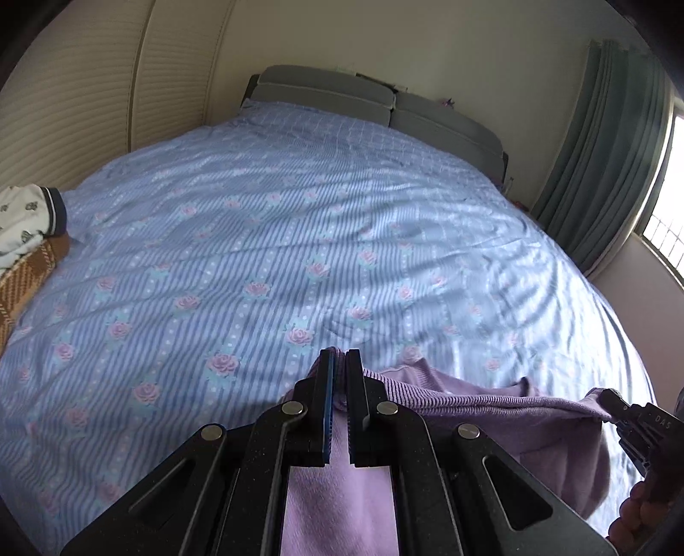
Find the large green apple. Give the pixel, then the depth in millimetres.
There isn't a large green apple in this view.
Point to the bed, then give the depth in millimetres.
(299, 239), 312 mm
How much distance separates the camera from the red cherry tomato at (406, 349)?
This photo doesn't show any red cherry tomato.
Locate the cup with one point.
I can't see the cup here.
